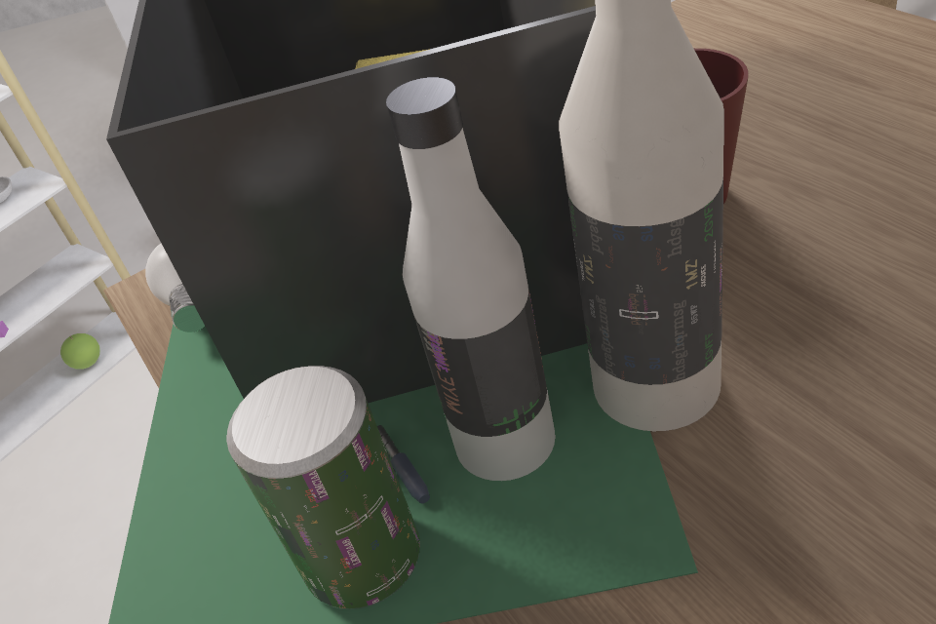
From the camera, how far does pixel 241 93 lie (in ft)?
2.677

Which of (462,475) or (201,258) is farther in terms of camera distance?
(462,475)

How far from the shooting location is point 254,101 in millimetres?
426

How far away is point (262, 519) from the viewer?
519mm

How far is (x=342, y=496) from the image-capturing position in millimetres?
403

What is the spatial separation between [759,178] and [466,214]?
351mm

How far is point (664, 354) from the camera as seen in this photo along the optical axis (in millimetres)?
470

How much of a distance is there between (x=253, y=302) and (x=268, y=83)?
14.89 inches

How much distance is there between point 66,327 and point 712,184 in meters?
2.103

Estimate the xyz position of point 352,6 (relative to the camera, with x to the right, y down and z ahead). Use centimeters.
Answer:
(-10.2, -27.0, 78.4)

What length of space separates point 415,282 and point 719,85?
0.328 m

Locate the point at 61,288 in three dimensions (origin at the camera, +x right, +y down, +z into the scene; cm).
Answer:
(-88.5, -5.2, 193.5)

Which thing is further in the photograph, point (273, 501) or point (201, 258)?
point (201, 258)

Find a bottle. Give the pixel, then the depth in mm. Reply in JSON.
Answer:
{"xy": [469, 293], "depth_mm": 414}

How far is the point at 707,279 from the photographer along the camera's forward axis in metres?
0.448

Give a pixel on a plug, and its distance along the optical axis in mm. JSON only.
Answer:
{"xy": [405, 469], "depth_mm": 513}

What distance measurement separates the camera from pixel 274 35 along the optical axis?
78.8 cm

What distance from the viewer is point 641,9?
36.6 centimetres

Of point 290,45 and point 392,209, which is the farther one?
point 290,45
